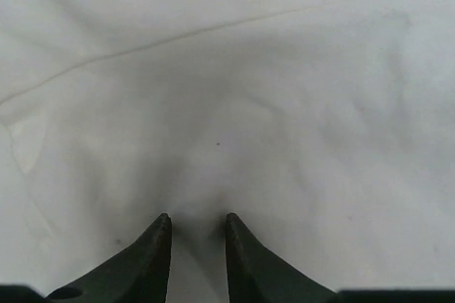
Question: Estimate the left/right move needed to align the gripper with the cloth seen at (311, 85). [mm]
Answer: right by 42

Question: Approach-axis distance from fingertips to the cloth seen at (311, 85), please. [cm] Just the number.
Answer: 3.2

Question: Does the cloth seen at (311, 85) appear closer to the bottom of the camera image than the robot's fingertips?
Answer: no

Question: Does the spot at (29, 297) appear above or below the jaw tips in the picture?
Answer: below

